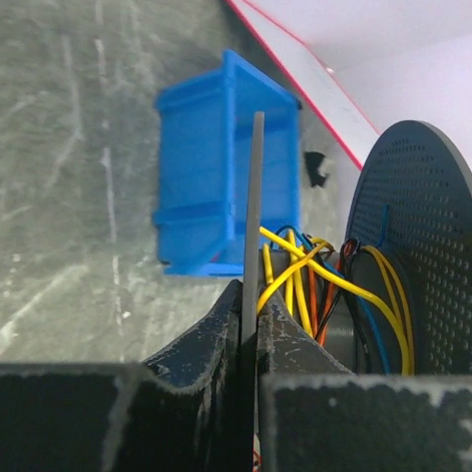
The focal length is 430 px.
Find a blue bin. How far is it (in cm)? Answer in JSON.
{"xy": [207, 106], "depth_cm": 46.6}
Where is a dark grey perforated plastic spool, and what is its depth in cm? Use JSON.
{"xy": [417, 181], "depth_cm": 15.9}
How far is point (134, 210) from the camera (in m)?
0.475
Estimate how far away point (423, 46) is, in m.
0.909
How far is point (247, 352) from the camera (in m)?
0.102
